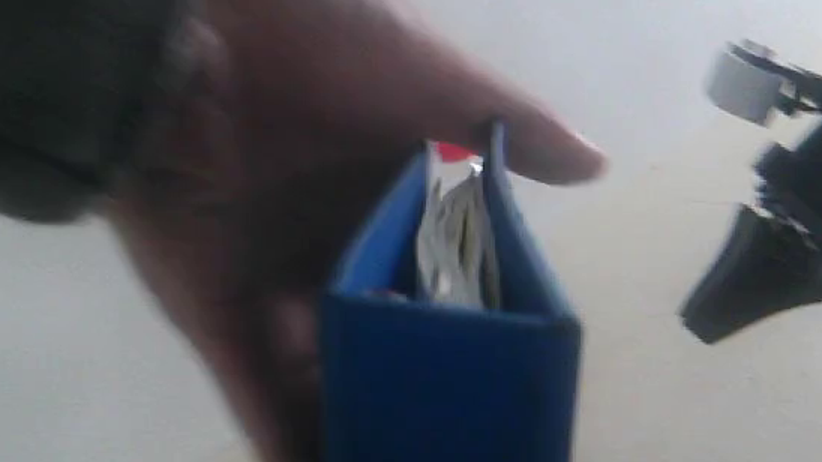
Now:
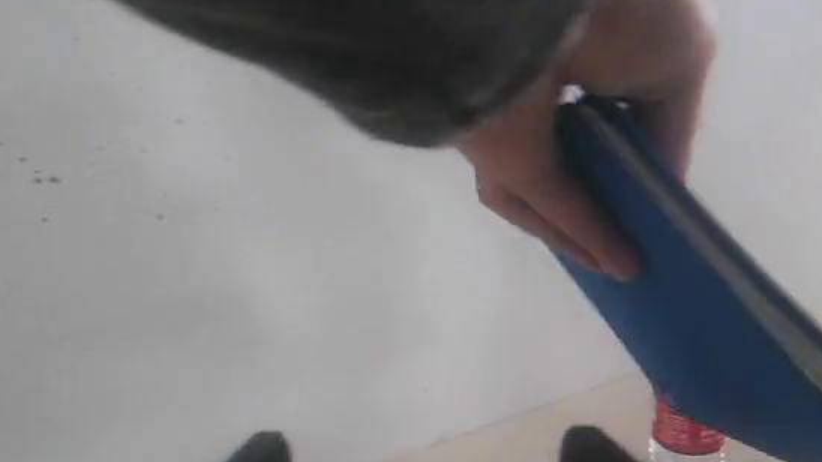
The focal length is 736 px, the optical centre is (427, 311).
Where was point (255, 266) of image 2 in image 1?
[1, 255]
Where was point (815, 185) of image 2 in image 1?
[570, 68]
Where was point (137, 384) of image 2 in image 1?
out of view
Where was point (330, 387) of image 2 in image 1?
[134, 368]
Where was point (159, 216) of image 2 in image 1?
out of view
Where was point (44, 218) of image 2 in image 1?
out of view
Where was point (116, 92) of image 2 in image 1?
out of view
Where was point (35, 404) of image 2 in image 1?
out of view
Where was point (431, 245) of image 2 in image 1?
hidden
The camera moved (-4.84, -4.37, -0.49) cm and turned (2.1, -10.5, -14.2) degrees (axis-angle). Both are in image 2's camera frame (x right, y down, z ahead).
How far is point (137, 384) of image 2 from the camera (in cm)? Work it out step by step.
Same point in image 1: out of view, so can't triangulate
Depth by eye ≈ 56.4 cm
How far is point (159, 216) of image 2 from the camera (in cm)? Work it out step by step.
Same point in image 1: out of view, so can't triangulate
Depth by eye ≈ 51.6 cm
